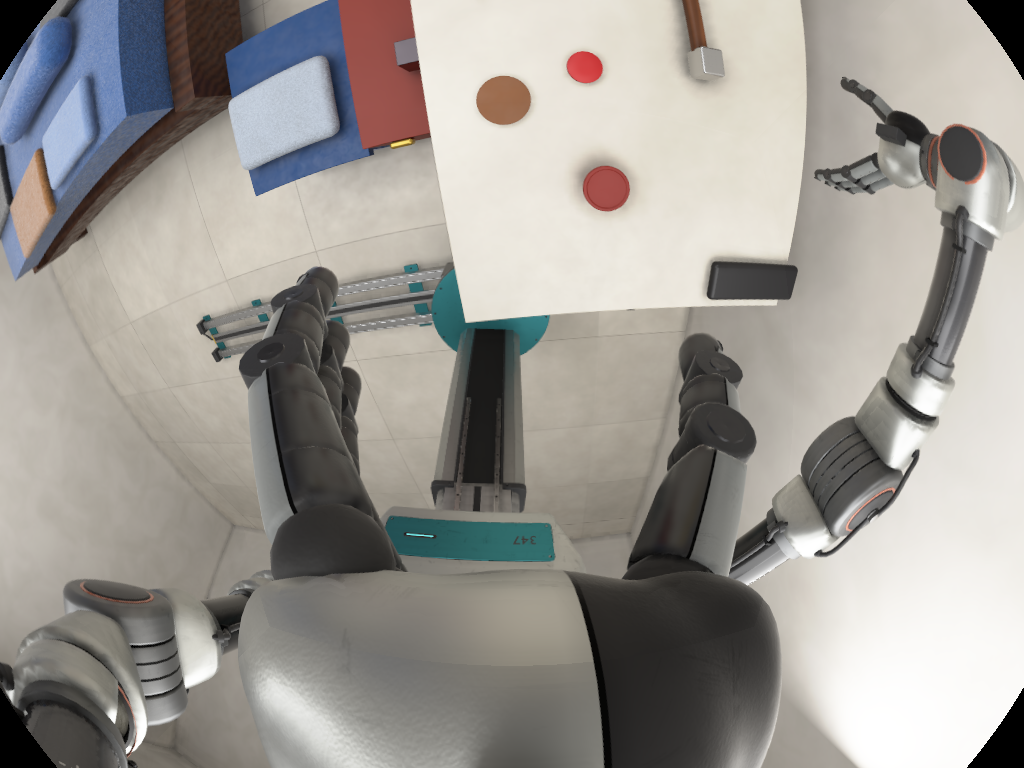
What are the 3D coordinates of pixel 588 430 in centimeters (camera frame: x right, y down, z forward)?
(44.5, 27.1, 204.6)

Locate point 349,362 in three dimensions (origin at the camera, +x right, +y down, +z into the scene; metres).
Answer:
(-0.837, -0.111, 1.718)

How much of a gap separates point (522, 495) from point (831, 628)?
3.179 ft

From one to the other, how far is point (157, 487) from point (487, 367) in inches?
148.45

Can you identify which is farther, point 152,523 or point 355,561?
point 152,523

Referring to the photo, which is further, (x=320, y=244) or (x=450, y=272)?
(x=320, y=244)

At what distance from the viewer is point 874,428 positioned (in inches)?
8.42

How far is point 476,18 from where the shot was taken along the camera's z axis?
14.20 inches

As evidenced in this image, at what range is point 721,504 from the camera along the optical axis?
67 millimetres

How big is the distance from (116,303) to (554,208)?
9.564 ft

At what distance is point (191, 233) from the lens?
1174 millimetres

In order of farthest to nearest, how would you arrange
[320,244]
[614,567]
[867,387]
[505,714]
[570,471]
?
[614,567] → [570,471] → [320,244] → [867,387] → [505,714]

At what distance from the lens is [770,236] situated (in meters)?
0.590

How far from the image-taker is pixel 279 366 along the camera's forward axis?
0.064 m

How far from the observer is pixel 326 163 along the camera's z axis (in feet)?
2.653

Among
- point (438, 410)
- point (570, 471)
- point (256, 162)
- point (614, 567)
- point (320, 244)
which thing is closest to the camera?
point (256, 162)

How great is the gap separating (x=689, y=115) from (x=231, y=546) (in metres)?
5.009

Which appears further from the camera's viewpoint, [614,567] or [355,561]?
[614,567]

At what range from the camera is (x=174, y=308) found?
1427 millimetres

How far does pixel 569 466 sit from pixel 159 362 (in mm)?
3023

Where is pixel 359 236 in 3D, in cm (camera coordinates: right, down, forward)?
(-62.9, -60.9, 130.4)

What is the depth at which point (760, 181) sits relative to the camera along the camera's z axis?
517 millimetres

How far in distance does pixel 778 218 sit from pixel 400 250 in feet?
4.310
